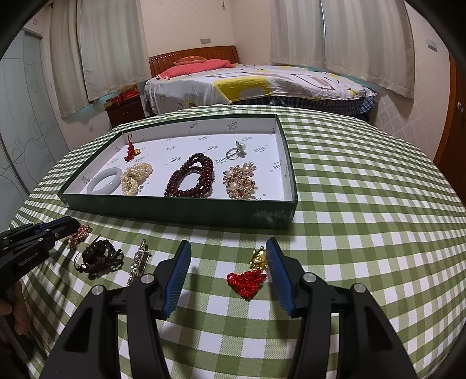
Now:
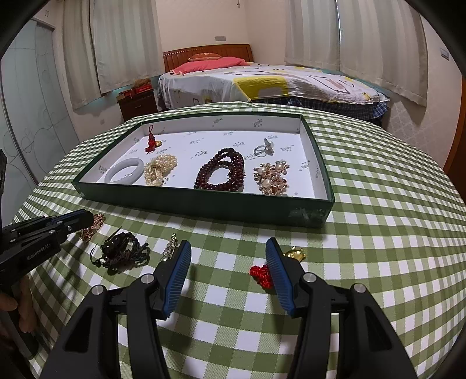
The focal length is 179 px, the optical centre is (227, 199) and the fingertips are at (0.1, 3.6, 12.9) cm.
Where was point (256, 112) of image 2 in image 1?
[232, 115]
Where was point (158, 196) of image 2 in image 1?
[133, 204]
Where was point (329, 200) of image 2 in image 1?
[292, 200]
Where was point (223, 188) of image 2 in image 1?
[191, 193]
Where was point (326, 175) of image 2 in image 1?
[292, 174]
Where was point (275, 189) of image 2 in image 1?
[242, 192]
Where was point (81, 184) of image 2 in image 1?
[65, 195]
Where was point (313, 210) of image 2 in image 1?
[276, 211]
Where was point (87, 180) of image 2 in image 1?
[71, 191]
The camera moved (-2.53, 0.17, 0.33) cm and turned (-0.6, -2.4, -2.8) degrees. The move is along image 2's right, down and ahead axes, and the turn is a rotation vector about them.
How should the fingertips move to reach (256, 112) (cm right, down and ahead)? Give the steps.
Match in image 1: (232, 115)
Lens distortion: too large to triangulate
Estimated depth ~ 27.8 cm
Right of the camera ~ 5.1 cm
Down from the camera ~ -15.0 cm
Offset = (right, down, depth) - fingertips = (5.1, -15.0, 27.8) - (0.1, 3.6, 12.9) = (5.0, -18.6, 14.9) cm
Between the fingers? no
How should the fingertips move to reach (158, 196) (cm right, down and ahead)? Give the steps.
Match in image 1: (133, 204)
Lens distortion: too large to triangulate
Estimated depth ~ 15.7 cm
Right of the camera ~ -6.3 cm
Down from the camera ~ -0.4 cm
Offset = (right, down, depth) - fingertips = (-6.3, -0.4, 15.7) - (0.1, 3.6, 12.9) = (-6.4, -4.0, 2.8) cm
Between the fingers? no
